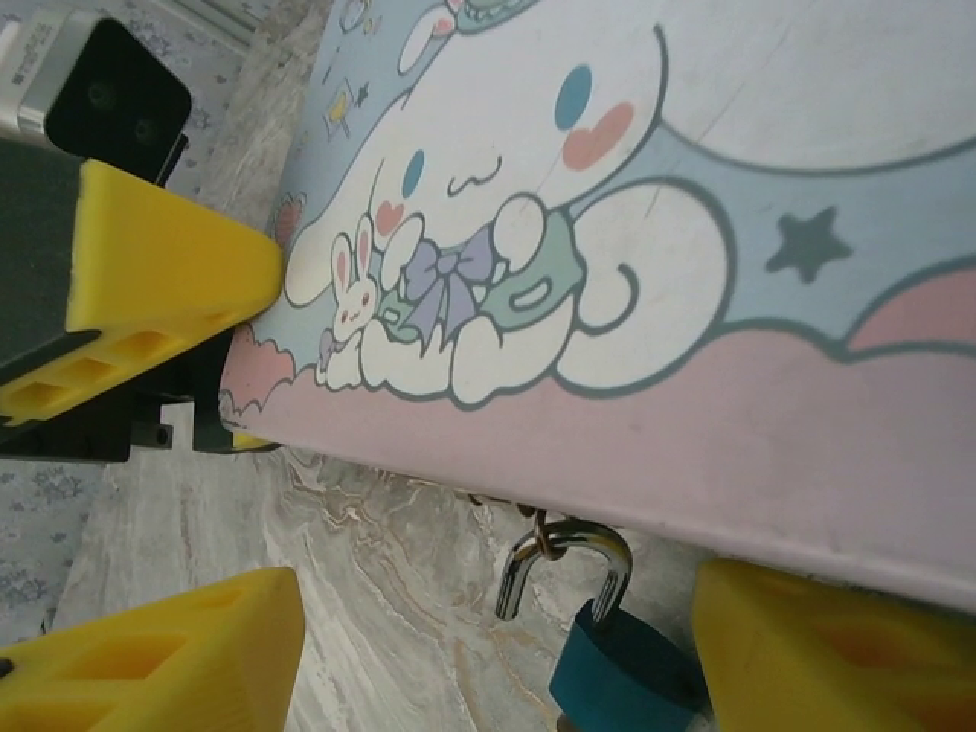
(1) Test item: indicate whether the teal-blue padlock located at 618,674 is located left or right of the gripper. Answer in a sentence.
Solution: The lateral correction needed for the teal-blue padlock located at 618,674 is to the right.
